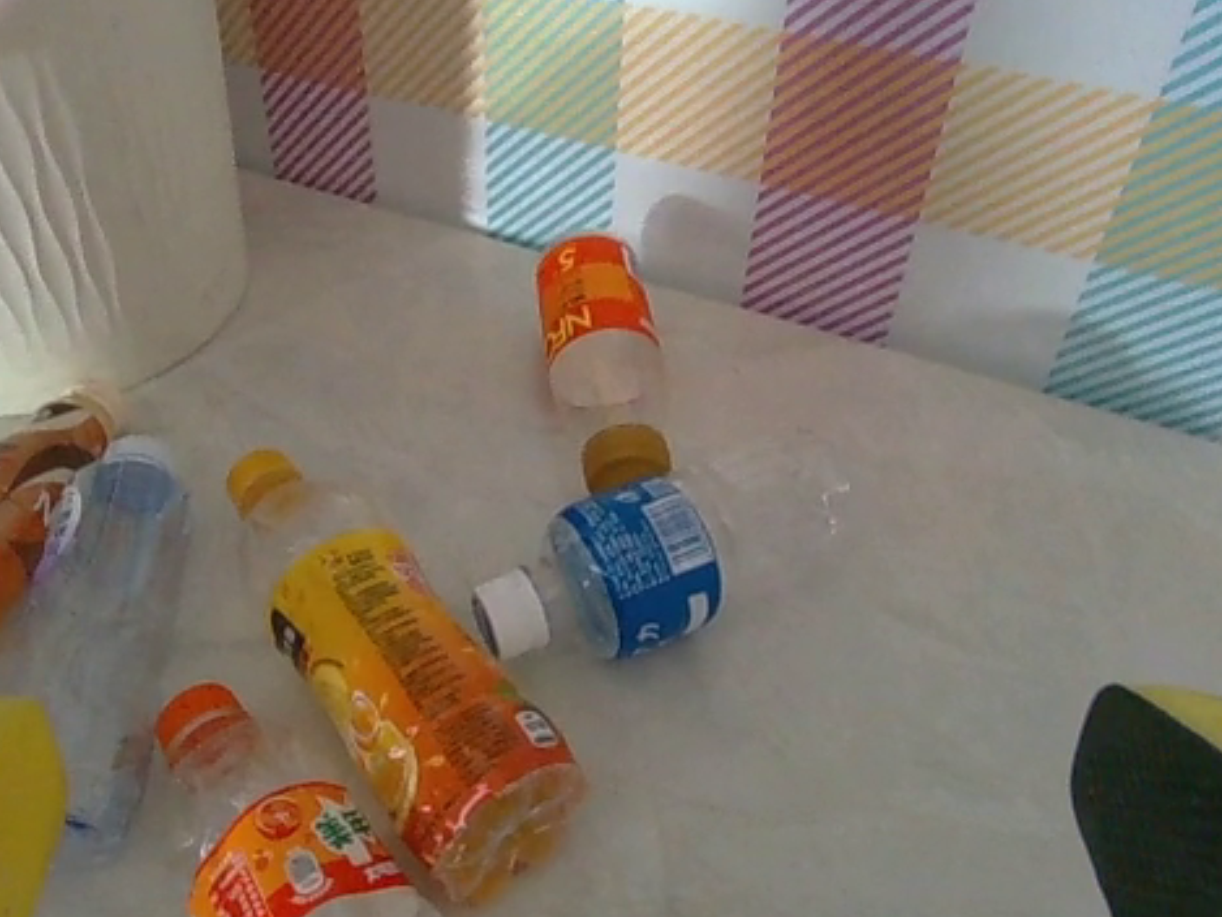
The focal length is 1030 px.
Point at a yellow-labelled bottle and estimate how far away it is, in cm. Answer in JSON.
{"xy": [415, 709], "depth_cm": 33.3}
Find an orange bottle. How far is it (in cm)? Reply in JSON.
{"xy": [595, 319], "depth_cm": 50.5}
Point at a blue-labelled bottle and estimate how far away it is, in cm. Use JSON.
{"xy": [631, 571], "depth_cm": 38.4}
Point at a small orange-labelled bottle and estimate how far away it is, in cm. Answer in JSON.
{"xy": [287, 879], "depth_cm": 29.3}
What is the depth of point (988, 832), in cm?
36.3
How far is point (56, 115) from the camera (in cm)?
44.0
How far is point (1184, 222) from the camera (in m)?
0.48
